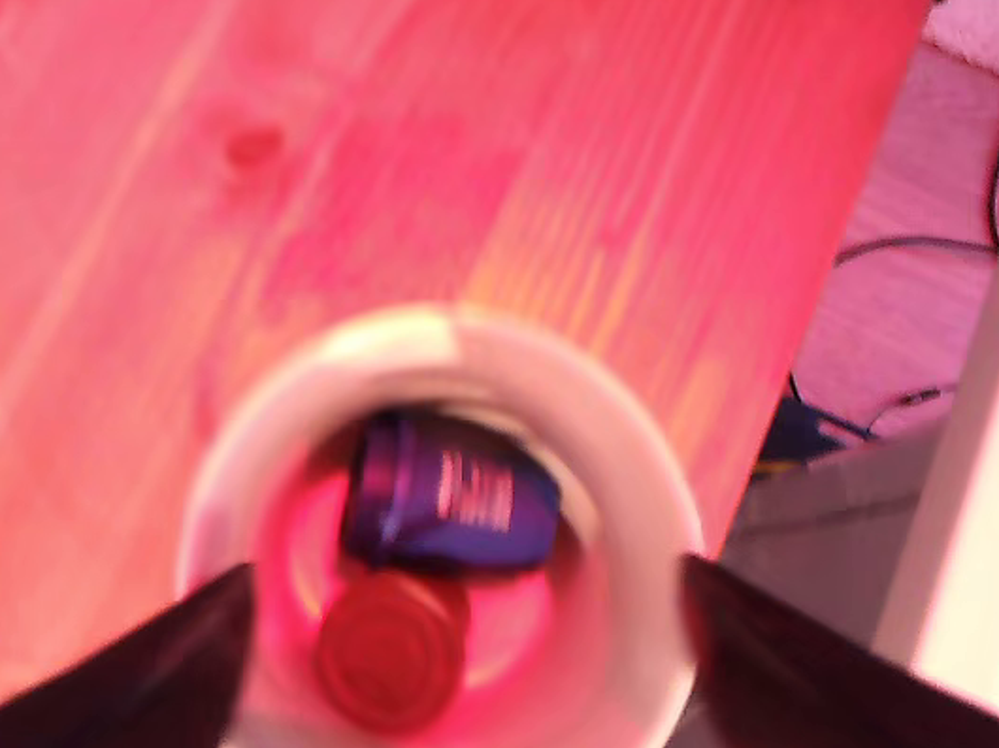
The width across the small dark-blue plastic coffee capsule at (x=447, y=494) works out to 4.3 cm.
